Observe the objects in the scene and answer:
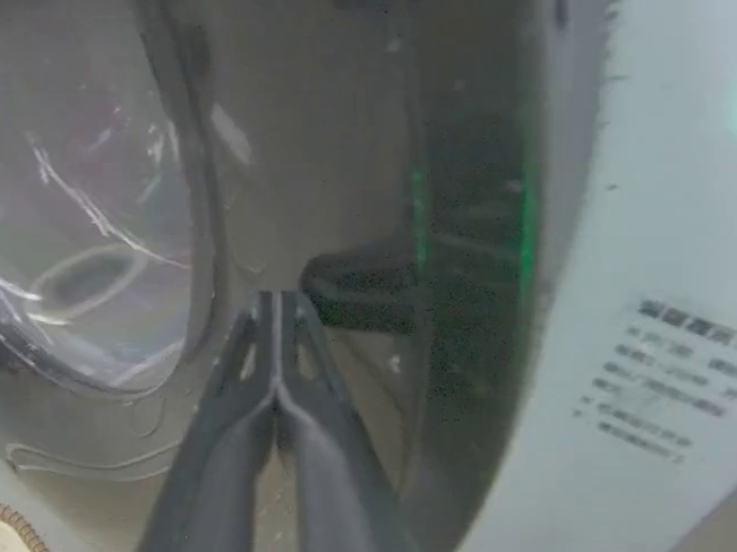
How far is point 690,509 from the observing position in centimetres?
16.6

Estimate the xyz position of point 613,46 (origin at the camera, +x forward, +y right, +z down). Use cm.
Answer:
(11.8, 4.7, -4.5)

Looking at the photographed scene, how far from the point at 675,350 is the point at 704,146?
5.0 cm

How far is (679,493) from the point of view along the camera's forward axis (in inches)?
6.50

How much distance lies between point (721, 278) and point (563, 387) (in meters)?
0.050

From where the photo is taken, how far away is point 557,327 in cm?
15.5

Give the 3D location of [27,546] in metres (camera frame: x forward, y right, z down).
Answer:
(0.368, -0.250, 0.203)

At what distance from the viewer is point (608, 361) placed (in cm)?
15.4

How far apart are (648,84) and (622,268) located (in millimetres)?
42

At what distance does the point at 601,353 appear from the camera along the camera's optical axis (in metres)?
0.153

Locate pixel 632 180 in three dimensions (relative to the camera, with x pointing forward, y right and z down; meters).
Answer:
(0.129, 0.055, -0.020)

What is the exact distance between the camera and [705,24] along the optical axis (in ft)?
0.359

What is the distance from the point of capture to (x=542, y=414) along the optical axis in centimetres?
17.3

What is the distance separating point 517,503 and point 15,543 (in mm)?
396

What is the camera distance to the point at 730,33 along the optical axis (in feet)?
0.356

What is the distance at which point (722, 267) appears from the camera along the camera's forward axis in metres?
0.130

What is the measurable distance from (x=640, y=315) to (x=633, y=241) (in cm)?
1.9
